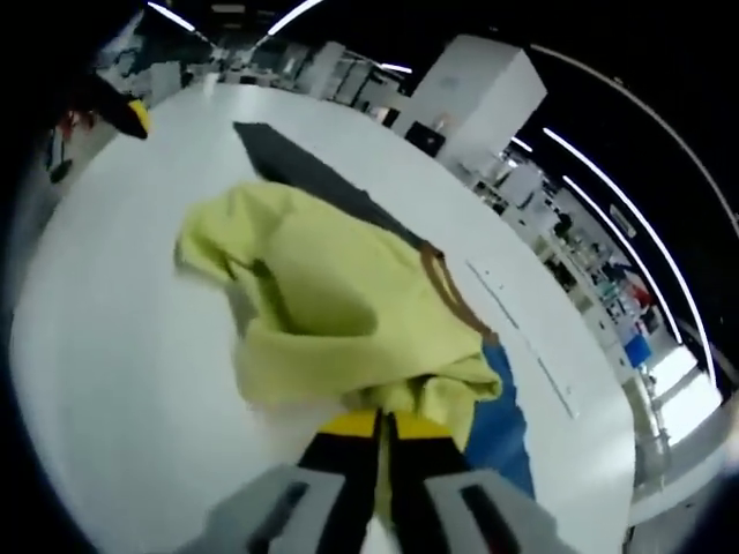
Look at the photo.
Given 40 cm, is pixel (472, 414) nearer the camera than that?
yes
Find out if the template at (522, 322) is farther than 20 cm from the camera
yes
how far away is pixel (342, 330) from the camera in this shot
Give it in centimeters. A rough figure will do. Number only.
11
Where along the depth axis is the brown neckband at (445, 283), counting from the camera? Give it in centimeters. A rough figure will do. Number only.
27
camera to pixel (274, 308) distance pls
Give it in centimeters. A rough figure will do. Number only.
13
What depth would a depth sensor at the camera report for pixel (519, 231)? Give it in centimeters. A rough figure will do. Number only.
182
